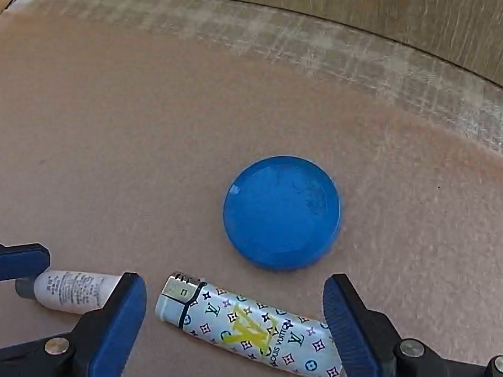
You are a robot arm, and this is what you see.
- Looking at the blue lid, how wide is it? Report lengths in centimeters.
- ~4.9 centimeters
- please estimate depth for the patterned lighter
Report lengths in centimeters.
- ~12.3 centimeters
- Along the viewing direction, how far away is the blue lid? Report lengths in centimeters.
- ~14.1 centimeters
